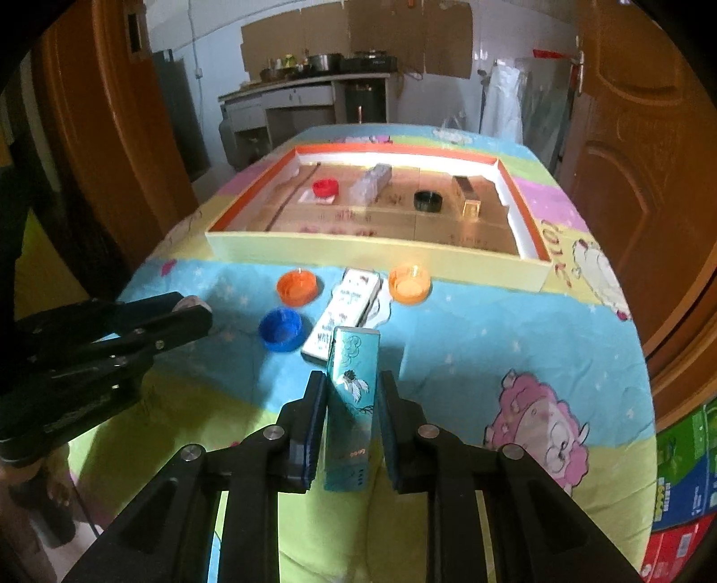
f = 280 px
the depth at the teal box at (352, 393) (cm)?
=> 11.6 cm.
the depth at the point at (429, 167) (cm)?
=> 33.8 cm.
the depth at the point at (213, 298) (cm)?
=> 21.5 cm.
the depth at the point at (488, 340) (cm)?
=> 17.0 cm.
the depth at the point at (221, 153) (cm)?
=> 228.0 cm.
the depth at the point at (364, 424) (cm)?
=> 11.2 cm.
